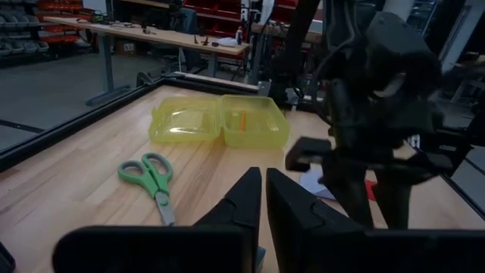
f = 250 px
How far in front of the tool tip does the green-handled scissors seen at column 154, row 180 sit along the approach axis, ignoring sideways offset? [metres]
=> 0.231 metres
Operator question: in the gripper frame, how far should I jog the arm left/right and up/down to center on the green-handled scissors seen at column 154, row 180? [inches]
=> 5.8 inches to the left, 5.2 inches down
